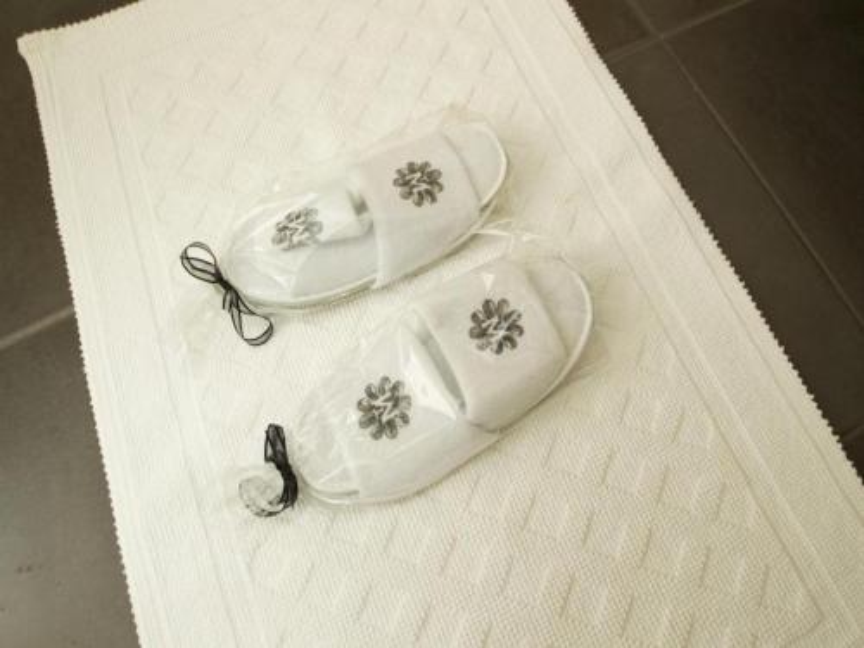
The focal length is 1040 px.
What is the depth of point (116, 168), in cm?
99.5
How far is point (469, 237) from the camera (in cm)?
93.7
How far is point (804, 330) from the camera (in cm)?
93.3
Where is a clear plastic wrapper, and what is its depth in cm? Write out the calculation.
Pixel: (431, 386)
Opposite edges: (247, 507), (583, 282)
Size in pixels = sqrt((583 - 247)^2 + (507 - 282)^2) = 404 px
True size: about 33.2 cm
Distance from the camera = focal length * true size / size in pixels = 1040 * 33.2 / 404 = 85.5 cm
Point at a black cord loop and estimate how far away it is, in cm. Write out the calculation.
Pixel: (230, 292)
Opposite edges: (187, 246), (265, 343)
Size in pixels = sqrt((265 - 187)^2 + (343 - 246)^2) = 124 px
True size: about 11.0 cm
Distance from the camera = focal length * true size / size in pixels = 1040 * 11.0 / 124 = 92.3 cm
